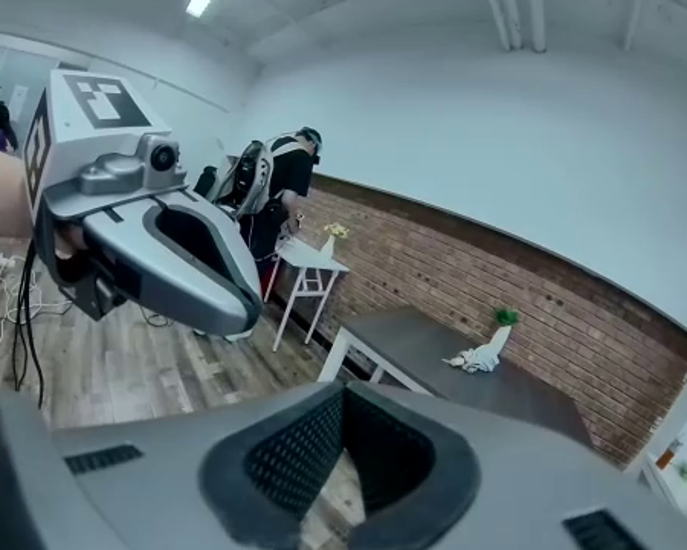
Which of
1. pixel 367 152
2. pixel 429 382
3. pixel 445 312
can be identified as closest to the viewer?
pixel 429 382

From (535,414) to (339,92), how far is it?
273.9 cm

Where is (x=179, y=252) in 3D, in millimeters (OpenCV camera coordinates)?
(-81, -11, 100)

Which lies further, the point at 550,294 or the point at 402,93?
the point at 402,93

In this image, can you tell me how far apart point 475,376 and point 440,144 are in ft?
4.50

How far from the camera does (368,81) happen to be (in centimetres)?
168.7

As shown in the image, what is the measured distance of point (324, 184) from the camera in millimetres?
2086

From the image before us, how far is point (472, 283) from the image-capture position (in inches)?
51.58

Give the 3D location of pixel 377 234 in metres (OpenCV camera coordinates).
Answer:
(0.261, -0.309, 1.725)

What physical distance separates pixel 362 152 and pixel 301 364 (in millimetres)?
1699

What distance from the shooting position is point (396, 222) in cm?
164.2

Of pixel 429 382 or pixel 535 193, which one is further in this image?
pixel 535 193

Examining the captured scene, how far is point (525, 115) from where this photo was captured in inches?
39.06

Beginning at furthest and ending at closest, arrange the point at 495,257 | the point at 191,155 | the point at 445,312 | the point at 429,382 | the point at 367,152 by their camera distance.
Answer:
the point at 191,155 → the point at 367,152 → the point at 445,312 → the point at 495,257 → the point at 429,382

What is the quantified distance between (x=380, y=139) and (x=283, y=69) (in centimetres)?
241.4

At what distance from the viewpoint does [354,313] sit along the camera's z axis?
179.9 cm

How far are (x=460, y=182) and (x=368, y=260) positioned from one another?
0.85 metres

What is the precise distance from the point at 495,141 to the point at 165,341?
2390mm

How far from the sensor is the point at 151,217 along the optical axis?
107 mm

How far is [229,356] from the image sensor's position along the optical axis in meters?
1.40

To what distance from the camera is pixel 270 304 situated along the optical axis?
7.386 ft

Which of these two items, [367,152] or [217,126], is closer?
[367,152]

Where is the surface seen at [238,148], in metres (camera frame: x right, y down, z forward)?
(-1.562, -1.870, 3.009)
